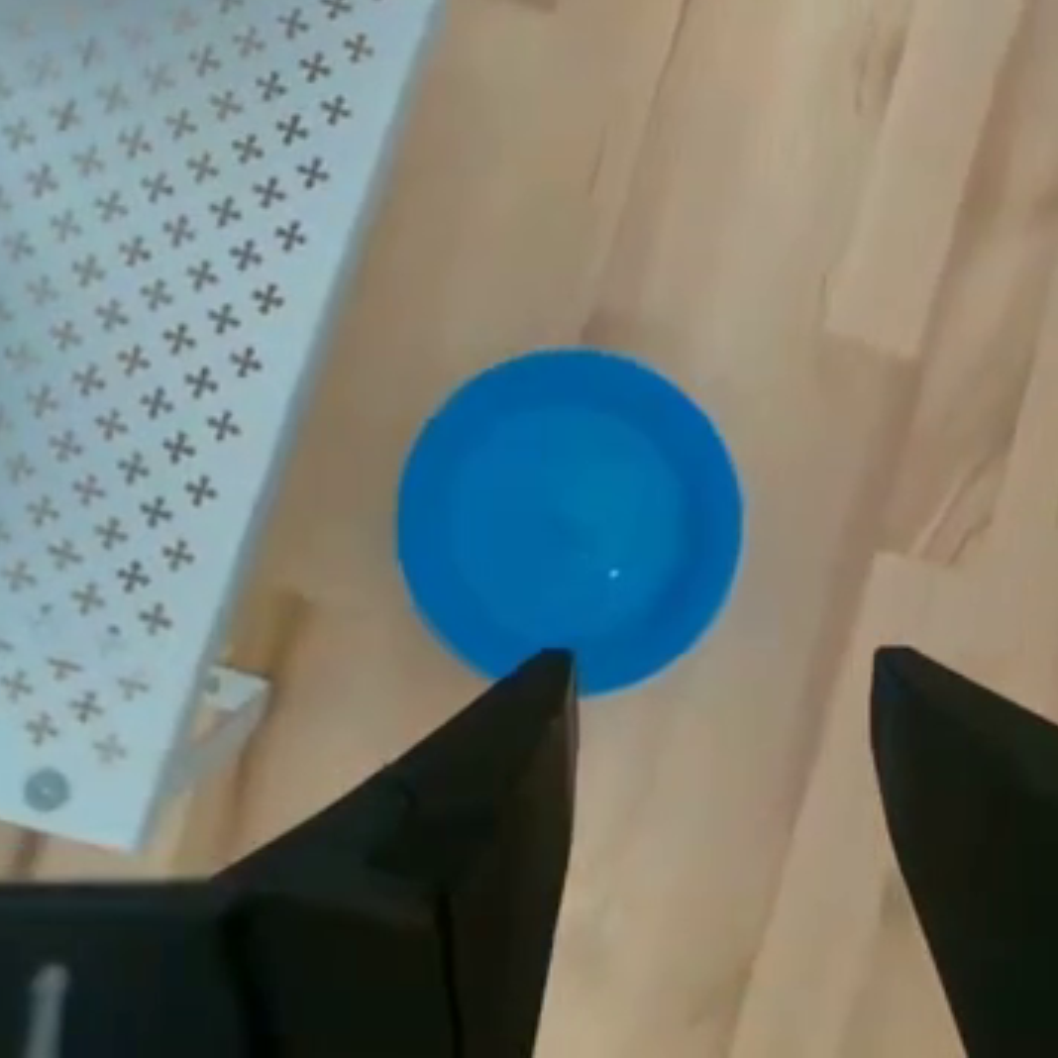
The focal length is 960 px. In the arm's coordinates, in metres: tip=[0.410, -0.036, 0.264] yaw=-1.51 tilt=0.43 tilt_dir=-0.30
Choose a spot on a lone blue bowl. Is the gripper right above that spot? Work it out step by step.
Lone blue bowl: at (572, 563)
Going straight down, the gripper lands at: (561, 617)
Error right in the image ~ 0.003 m
Error up in the image ~ 0.021 m
Image right, in the arm's axes = (cos(yaw), sin(yaw)) = (cos(-1.51), sin(-1.51)) = (0.061, -0.998)
Image up, in the arm's axes = (-sin(yaw), cos(yaw)) = (0.998, 0.061)
Move = error right * image right + error up * image up = 0.003 * (0.061, -0.998) + 0.021 * (0.998, 0.061) = (0.021, -0.002) m
Goal = tip + move = (0.410, -0.036) + (0.021, -0.002) = (0.431, -0.038) m
Length of the move = sqrt(0.021**2 + (-0.002)**2) = 0.021 m
Lined up (within 0.02 m)? 0.021 >= 0.02, so no
